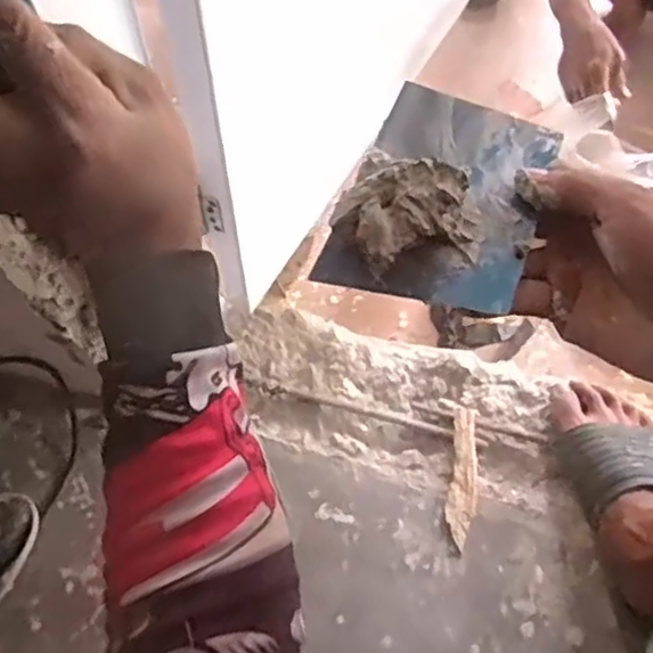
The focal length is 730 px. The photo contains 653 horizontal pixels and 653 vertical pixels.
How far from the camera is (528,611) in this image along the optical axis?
80.7 centimetres

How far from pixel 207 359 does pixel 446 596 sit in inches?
22.06

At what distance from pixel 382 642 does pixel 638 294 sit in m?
0.561

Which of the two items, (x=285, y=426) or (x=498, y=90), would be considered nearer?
(x=285, y=426)

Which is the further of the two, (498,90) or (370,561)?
(498,90)

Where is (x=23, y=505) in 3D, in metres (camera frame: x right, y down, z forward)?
(-0.323, 0.186, 0.820)

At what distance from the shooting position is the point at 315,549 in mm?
818

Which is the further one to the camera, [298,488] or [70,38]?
[298,488]

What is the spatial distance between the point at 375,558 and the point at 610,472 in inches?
10.28

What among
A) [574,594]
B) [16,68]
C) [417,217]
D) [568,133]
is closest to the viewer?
[16,68]

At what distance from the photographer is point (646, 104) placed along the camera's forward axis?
1339 millimetres

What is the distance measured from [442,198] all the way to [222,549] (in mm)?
191

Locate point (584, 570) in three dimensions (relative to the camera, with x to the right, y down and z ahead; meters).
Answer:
(0.273, 0.252, 0.819)

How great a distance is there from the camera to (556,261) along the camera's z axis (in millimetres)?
381

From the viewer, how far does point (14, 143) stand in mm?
269

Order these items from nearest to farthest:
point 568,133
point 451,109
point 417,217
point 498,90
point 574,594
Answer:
point 417,217 < point 451,109 < point 574,594 < point 568,133 < point 498,90

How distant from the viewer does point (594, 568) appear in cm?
81.6

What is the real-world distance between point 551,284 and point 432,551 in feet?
1.688

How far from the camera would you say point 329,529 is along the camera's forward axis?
2.705 feet

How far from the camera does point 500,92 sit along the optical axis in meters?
1.329

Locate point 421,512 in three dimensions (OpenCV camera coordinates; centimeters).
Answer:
(10.4, 19.7, 83.6)

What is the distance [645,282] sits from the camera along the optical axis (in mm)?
340

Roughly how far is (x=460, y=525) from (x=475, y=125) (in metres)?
0.540
